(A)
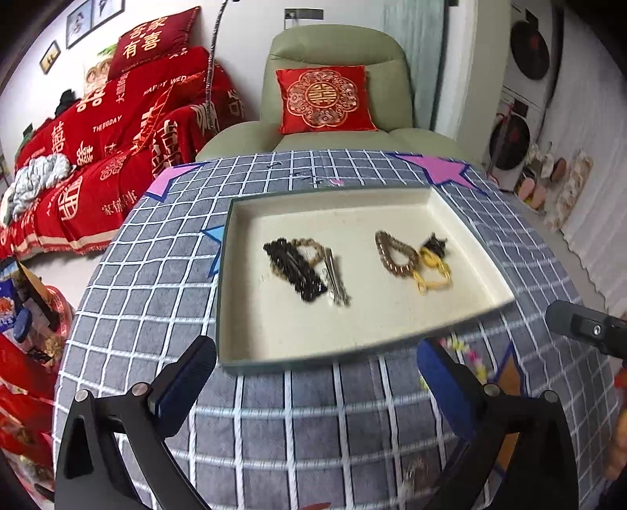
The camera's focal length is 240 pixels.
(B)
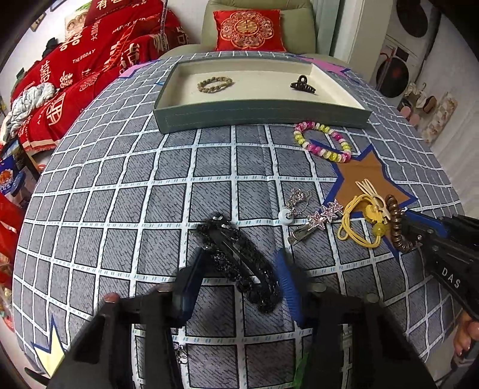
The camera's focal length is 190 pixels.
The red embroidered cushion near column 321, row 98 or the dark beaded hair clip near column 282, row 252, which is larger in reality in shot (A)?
The red embroidered cushion.
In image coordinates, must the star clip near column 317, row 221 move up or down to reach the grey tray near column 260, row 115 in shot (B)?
Up.
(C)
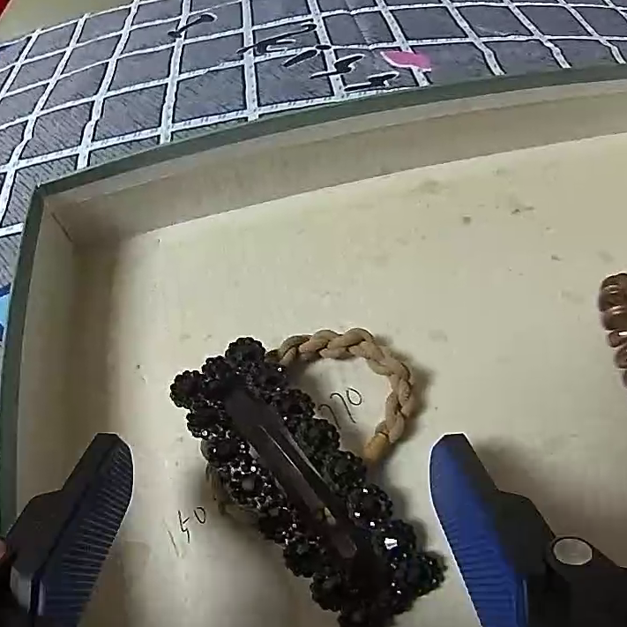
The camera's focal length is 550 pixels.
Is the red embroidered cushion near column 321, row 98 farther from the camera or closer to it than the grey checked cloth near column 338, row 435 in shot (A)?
Farther.
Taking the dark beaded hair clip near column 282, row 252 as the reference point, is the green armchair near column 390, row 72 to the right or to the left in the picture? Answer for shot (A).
Right.
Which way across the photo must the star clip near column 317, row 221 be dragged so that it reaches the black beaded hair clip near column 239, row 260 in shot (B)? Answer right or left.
Left.
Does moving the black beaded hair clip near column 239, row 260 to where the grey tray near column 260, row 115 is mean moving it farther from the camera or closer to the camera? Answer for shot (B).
Farther.
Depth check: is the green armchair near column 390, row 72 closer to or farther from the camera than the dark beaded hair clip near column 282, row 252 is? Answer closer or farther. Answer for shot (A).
Farther.
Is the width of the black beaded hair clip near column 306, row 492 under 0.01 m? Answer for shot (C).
No.
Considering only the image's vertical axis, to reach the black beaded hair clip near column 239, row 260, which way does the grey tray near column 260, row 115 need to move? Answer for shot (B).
Down.
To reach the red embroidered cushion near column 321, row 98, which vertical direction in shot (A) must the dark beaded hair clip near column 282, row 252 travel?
Up.
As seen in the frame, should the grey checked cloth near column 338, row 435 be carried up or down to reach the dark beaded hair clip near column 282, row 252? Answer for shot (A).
Up.
